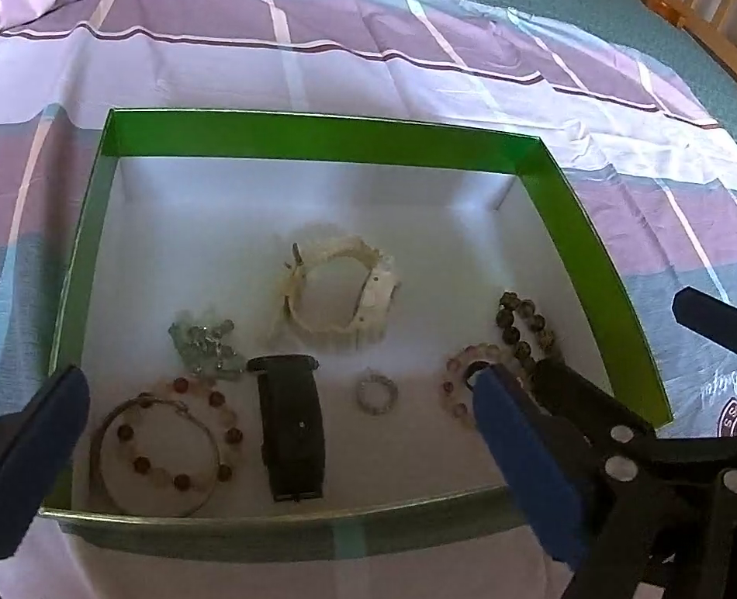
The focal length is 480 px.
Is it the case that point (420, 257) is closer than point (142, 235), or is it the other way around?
point (142, 235)

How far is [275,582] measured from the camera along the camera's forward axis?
187mm

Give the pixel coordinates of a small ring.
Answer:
(375,393)

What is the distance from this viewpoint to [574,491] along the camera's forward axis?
0.246 feet

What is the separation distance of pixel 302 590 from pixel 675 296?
222 millimetres

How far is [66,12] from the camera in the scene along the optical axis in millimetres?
375

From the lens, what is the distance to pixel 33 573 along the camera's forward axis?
0.492ft

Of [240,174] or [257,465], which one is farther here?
[240,174]

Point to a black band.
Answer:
(292, 425)

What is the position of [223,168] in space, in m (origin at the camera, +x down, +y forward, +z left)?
(-0.077, 0.266, 0.085)

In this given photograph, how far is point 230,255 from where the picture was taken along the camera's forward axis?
27.2 centimetres

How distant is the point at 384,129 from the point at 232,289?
0.420ft

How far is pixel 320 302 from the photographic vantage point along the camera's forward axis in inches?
10.28

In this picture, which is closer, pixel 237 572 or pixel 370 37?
pixel 237 572

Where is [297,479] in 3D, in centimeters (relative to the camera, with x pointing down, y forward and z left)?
(7.2, 17.9, 2.5)

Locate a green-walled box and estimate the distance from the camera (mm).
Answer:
[580,236], 274 mm

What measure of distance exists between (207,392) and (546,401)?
158 millimetres

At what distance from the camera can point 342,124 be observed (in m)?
0.259

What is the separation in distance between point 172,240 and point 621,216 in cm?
38.6

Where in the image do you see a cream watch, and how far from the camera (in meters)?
[341,286], 0.271 meters

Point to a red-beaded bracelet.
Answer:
(163,452)

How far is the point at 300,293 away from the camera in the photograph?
256 mm
